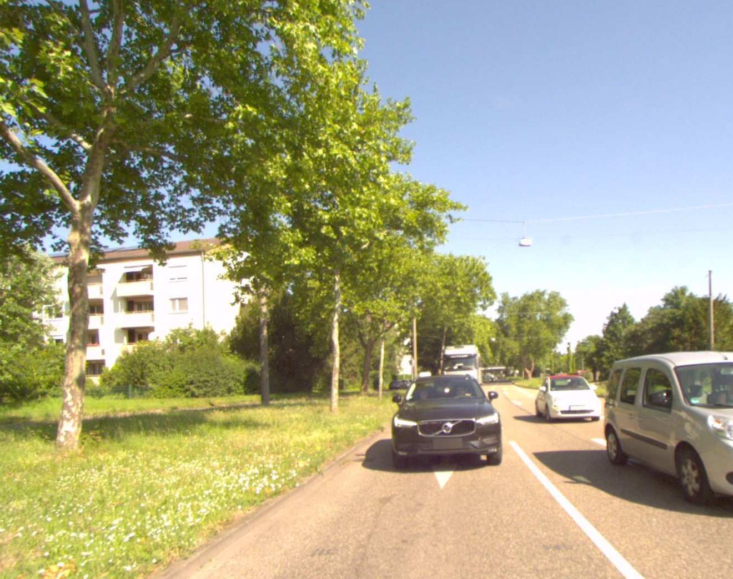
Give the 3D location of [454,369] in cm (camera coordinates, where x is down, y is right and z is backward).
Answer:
(560, 631, -3438)

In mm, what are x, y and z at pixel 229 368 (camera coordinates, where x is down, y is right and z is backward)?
(6002, -9802, -38441)

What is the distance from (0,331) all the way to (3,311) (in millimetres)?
1147

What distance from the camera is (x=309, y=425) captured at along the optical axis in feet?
52.8

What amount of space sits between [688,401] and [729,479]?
3.47 meters

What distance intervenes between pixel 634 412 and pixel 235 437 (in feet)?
32.7

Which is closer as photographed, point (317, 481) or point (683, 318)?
point (317, 481)

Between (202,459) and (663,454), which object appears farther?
(202,459)

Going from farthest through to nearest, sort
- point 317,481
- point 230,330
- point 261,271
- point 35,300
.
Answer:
point 230,330, point 35,300, point 261,271, point 317,481

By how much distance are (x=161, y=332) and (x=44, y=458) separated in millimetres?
38785

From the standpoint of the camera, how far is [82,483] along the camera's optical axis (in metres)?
7.80

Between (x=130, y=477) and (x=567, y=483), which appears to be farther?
(x=130, y=477)

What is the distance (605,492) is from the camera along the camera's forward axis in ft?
20.6

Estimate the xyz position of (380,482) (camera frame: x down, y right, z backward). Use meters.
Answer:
(3.18, 0.25, -7.96)

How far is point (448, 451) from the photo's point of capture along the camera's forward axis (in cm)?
771

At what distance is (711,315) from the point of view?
4604cm

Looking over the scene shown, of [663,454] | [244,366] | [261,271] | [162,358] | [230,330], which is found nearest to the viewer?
[663,454]

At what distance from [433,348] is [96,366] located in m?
33.4

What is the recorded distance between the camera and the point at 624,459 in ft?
22.8

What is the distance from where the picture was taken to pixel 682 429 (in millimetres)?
5284

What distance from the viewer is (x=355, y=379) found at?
6691cm

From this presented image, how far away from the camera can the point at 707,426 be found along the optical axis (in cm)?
516

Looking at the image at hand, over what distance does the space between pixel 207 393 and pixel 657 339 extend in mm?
46900
